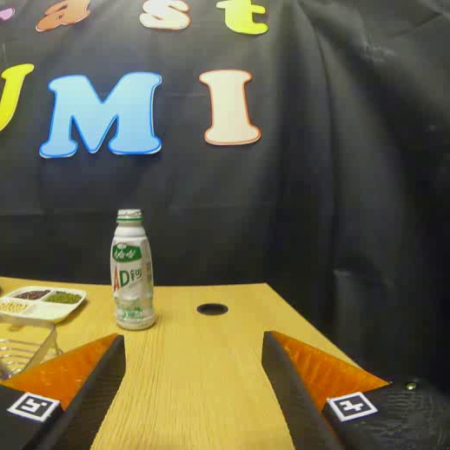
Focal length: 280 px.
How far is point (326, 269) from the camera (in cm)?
74.6
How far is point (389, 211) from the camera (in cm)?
55.9
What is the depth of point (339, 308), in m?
0.668
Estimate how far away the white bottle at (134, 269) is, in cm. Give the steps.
Actual span ≈ 5.9 cm
Endpoints: (110, 271), (152, 268)
Span in the image = √((152 - 110)² + (271 - 268)²) = 42 px
Distance from the camera = focal length · actual span / span in the image = 280 · 5.9 / 42 = 39.3 cm
